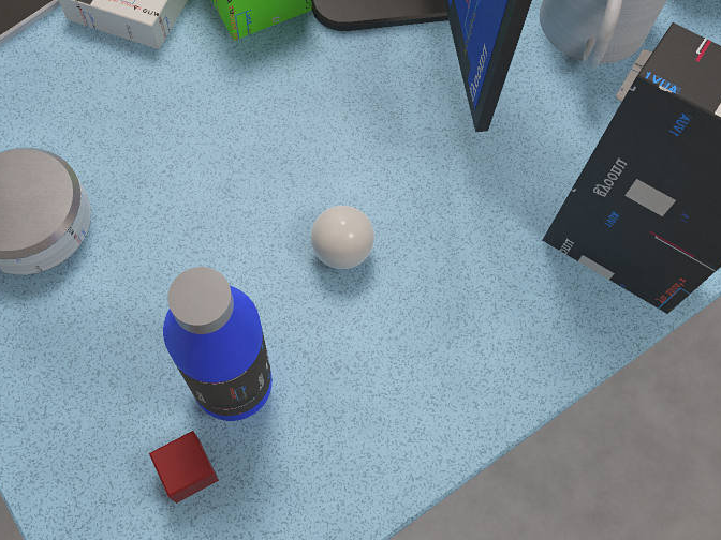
### which is nearer, the bottle at 218,344 or the ball at 342,237
Return JSON.
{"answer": "bottle"}

### From pixel 337,489, how far is the bottle at 218,344? In centimeters, please. A rough figure will do. Return JSON.
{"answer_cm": 15}

### Distance between the mug at 584,21 and the ball at 342,237 please
In centimeters, please. A rough figure will do. Return JSON.
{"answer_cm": 25}

### How far is the box at 685,170 from where the picture was taken? In centimeters, please. A rough figure will do. Return JSON.
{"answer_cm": 43}

### Based on this photo, what's the distance between pixel 275,170 and the box at 685,170? In centimeters, please. A rough figure will do. Return JSON.
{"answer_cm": 28}

### Report the depth value at the mug at 584,21. In centimeters, please. A rough figure will do. Return JSON.
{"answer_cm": 60}

### What's the length of the vector from pixel 501,77 to pixel 48,33? In centimeters, please. A rough figure will do. Return JSON.
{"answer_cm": 38}

